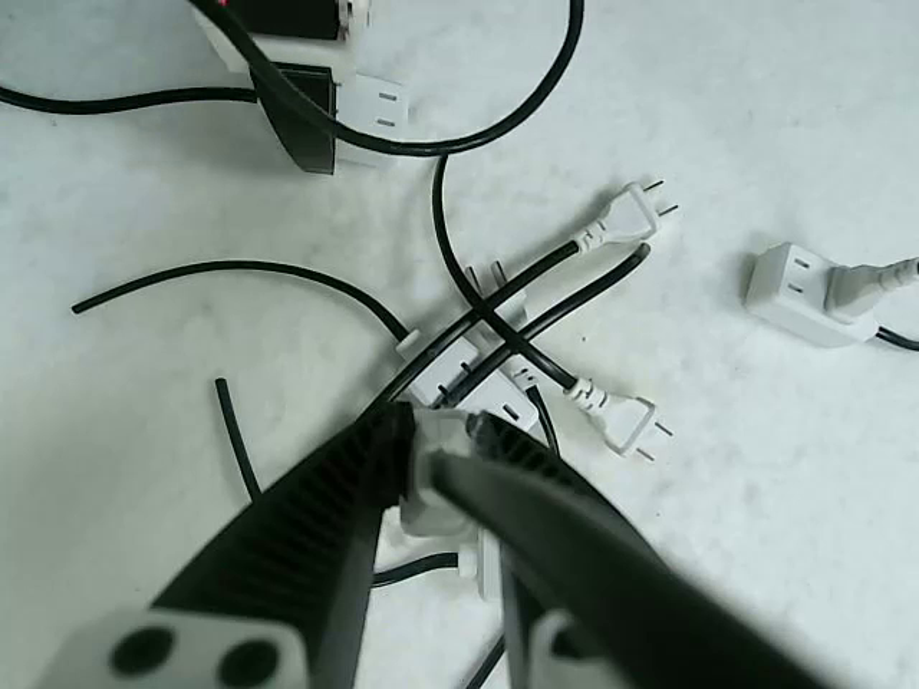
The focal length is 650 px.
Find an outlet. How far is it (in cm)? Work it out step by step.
Pixel: (797, 294)
Opposite edges: (797, 335), (833, 263)
Size in pixels = √((833 − 797)² + (335 − 263)²) = 80 px
True size ≈ 3.3 cm
Distance = focal length × true size ÷ size in pixels = 650 × 3.3 ÷ 80 = 26.8 cm
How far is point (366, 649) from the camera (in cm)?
22.5
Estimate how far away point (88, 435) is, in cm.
22.3
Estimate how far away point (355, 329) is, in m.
0.248
